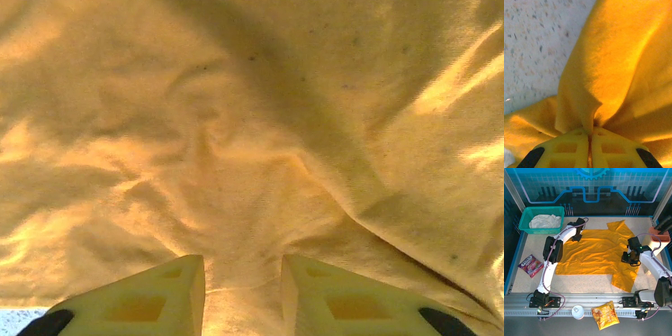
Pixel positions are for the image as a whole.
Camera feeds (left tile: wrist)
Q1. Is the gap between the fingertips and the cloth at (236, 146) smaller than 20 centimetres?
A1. Yes

